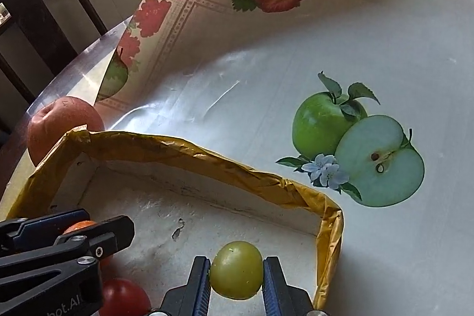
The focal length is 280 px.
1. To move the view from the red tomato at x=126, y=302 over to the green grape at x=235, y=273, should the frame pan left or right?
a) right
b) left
a
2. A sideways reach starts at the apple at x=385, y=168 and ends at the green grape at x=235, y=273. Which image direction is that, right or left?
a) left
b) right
a
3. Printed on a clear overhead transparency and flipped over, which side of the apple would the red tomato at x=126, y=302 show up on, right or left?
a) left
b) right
b
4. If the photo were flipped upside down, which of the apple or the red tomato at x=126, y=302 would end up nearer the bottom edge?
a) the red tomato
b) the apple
b
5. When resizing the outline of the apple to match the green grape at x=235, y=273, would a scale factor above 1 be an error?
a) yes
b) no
a
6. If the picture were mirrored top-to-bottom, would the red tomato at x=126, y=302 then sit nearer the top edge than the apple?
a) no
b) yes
b
